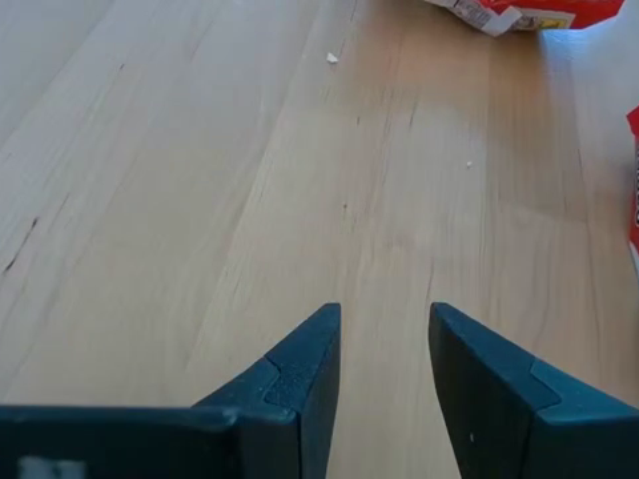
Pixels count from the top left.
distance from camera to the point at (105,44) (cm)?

About 19.9 centimetres.

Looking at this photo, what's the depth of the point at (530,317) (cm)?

About 15.8 centimetres.

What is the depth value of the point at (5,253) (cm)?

About 14.9 centimetres.

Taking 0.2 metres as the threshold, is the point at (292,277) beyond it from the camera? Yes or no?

No.

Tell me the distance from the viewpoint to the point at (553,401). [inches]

About 2.3 inches.

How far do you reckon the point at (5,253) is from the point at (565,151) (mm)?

About 234 millimetres.

